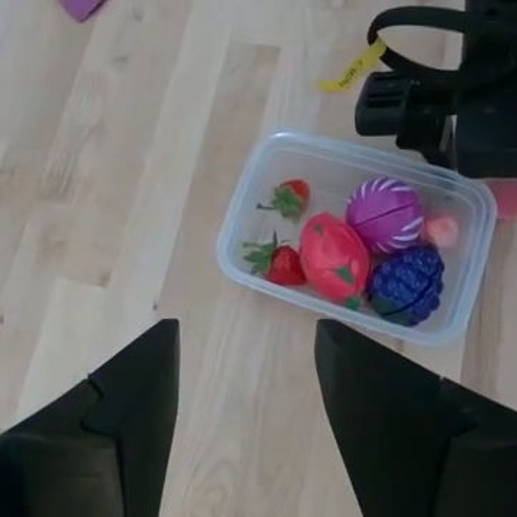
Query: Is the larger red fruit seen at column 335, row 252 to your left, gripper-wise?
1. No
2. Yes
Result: 1.
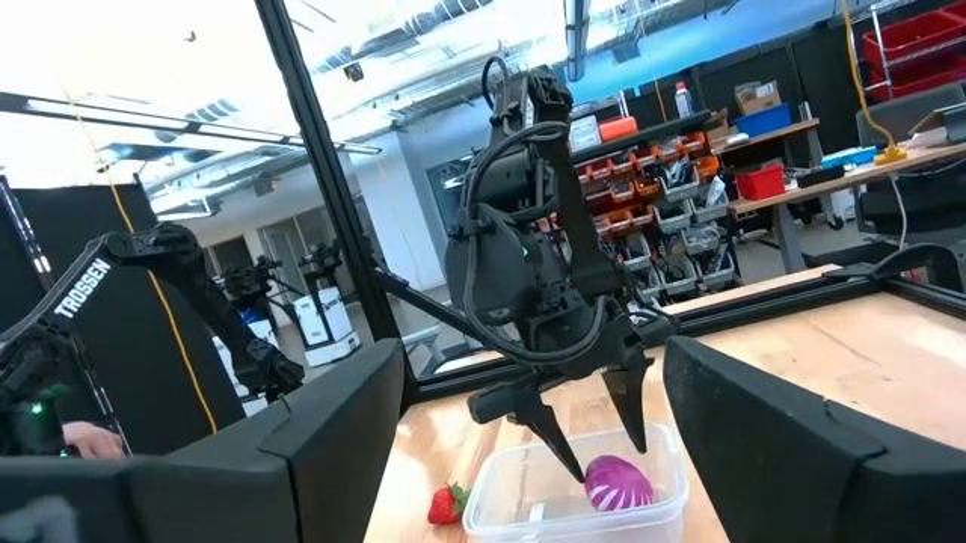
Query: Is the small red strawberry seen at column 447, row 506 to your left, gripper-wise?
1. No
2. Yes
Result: 2.
